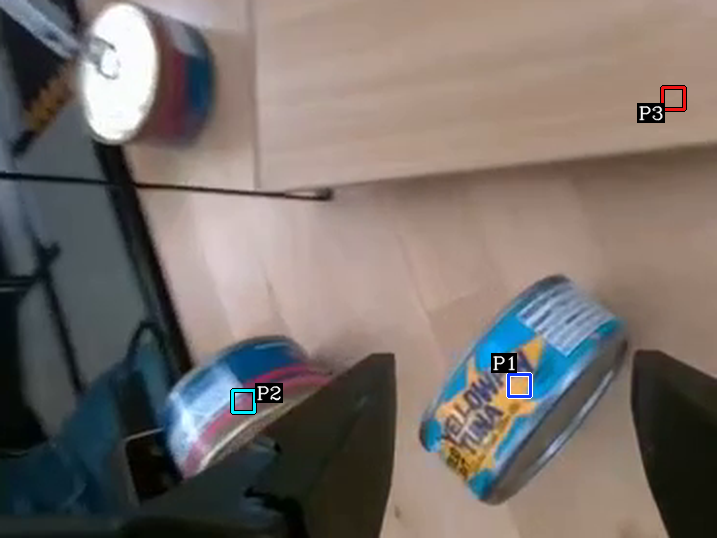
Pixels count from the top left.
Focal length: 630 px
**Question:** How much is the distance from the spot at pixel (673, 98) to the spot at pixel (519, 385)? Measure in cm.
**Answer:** roughly 10.6 cm

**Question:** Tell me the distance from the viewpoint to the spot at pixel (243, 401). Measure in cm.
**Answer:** roughly 29.8 cm

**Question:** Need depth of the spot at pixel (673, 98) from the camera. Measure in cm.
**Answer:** roughly 19.3 cm

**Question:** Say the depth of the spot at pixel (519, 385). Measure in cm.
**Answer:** roughly 19.5 cm

